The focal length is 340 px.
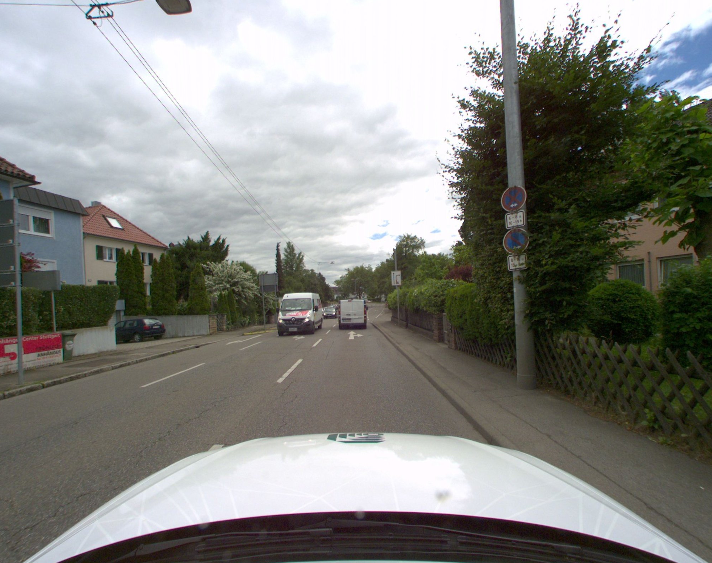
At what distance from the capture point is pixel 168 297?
896 inches

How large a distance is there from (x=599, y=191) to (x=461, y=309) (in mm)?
3773

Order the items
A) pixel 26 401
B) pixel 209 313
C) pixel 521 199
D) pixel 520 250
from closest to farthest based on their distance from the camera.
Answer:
pixel 520 250 < pixel 521 199 < pixel 26 401 < pixel 209 313

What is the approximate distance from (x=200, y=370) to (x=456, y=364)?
6170 mm

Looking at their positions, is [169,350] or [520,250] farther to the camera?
[169,350]

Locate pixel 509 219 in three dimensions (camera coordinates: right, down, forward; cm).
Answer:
(247, -97, 562)

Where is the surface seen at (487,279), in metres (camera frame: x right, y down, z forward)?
(2.39, -0.03, 6.28)

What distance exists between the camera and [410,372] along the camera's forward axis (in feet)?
24.0

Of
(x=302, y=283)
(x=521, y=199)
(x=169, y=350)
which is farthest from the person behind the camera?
(x=302, y=283)

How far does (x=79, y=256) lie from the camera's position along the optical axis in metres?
20.6

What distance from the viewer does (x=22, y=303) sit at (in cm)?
942

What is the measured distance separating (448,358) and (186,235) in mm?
34680

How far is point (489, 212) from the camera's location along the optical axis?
6342 millimetres

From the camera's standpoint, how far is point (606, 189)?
5.09 meters

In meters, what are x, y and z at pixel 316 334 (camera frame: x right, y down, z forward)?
(-2.11, 2.81, 18.23)

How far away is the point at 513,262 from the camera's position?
553 cm

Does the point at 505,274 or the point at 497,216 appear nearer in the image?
the point at 505,274

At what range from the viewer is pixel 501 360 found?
23.1ft

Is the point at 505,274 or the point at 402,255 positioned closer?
the point at 505,274

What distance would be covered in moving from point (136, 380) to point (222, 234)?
3217cm

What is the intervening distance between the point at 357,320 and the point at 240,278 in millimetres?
11961

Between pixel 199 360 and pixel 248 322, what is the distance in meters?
18.7

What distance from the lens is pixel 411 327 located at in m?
17.9
